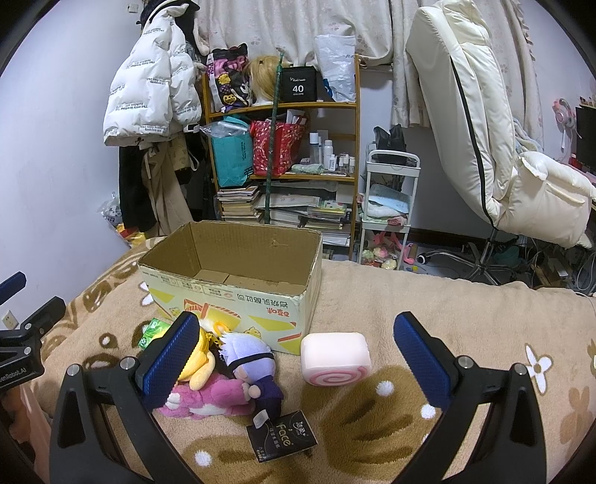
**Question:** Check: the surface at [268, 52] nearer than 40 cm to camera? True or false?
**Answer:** false

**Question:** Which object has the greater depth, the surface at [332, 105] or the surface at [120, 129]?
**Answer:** The surface at [332, 105].

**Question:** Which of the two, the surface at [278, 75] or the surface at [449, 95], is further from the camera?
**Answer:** The surface at [278, 75] is farther.

